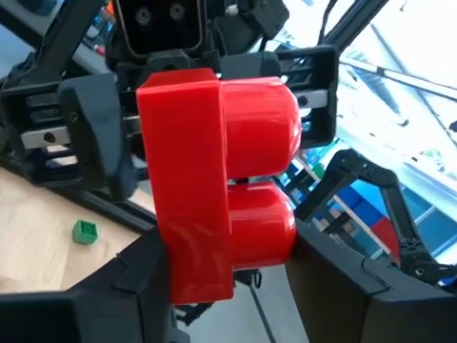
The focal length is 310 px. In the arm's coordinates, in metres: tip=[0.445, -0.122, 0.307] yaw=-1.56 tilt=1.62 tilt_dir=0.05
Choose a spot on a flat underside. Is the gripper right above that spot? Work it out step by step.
Flat underside: at (174, 257)
Spot straight below the gripper: below the picture
Error right in the picture: about -0.015 m
Error up in the picture: about -0.025 m (measured in the arm's xy plane; from this camera angle, the point appears above the landing spot)
Picture right, in the arm's axes = (cos(yaw), sin(yaw)) = (cos(-1.56), sin(-1.56)) = (0.011, -1.000)
Picture up, in the arm's axes = (-sin(yaw), cos(yaw)) = (1.000, 0.011)
Move = error right * picture right + error up * picture up = -0.015 * (0.011, -1.000) + (-0.025) * (1.000, 0.011) = (-0.025, 0.015) m
Target = tip + move = (0.445, -0.122) + (-0.025, 0.015) = (0.420, -0.107) m
Length of the move = sqrt((-0.025)^2 + 0.015^2) = 0.029 m
Lined up (within 0.02 m)? 0.029 >= 0.02, so no
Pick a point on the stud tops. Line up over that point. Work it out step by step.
Stud tops: at (282, 238)
Spot straight below the gripper: below the picture
Error right in the picture: about 0.006 m
Error up in the picture: about -0.020 m (measured in the arm's xy plane; from this camera angle, the point appears above the landing spot)
Picture right, in the arm's axes = (cos(yaw), sin(yaw)) = (cos(-1.56), sin(-1.56)) = (0.011, -1.000)
Picture up, in the arm's axes = (-sin(yaw), cos(yaw)) = (1.000, 0.011)
Move = error right * picture right + error up * picture up = 0.006 * (0.011, -1.000) + (-0.020) * (1.000, 0.011) = (-0.020, -0.006) m
Target = tip + move = (0.445, -0.122) + (-0.020, -0.006) = (0.425, -0.128) m
Length of the move = sqrt((-0.020)^2 + (-0.006)^2) = 0.021 m
Lined up before moving (within 0.02 m)? 0.021 >= 0.02, so no
